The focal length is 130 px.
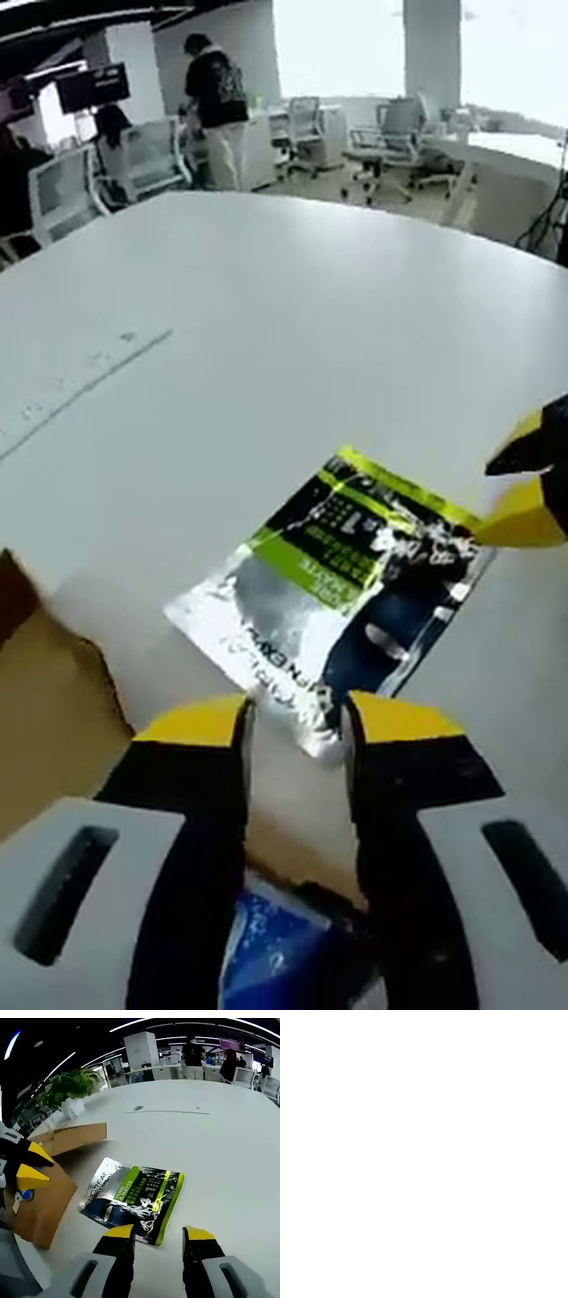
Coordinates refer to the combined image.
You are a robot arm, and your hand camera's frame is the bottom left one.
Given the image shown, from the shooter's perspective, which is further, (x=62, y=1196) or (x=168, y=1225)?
(x=62, y=1196)

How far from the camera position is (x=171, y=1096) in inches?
18.79

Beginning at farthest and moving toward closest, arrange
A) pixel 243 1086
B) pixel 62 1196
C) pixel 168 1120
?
pixel 243 1086 → pixel 168 1120 → pixel 62 1196

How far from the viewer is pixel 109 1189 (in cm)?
21.0

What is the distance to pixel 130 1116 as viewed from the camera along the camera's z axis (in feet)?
1.336

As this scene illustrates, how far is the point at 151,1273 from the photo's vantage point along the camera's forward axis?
101mm

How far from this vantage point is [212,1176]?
0.173 meters

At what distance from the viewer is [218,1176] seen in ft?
0.557

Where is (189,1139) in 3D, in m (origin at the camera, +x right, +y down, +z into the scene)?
(0.103, -0.041, 0.252)

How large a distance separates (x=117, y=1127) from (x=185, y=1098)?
29.5 cm

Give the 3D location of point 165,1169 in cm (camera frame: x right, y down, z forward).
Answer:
(4.4, 1.9, 21.0)

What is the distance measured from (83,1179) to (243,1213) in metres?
0.293

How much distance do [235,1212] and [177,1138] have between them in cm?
19.0

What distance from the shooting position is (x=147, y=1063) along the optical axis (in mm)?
4137

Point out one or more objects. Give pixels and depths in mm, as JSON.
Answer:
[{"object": "white round table", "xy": [248, 1151], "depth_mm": 184}]

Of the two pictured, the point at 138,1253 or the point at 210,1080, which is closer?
the point at 138,1253

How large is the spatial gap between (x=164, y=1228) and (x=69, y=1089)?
0.708 metres

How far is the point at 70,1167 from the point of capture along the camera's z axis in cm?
29.0
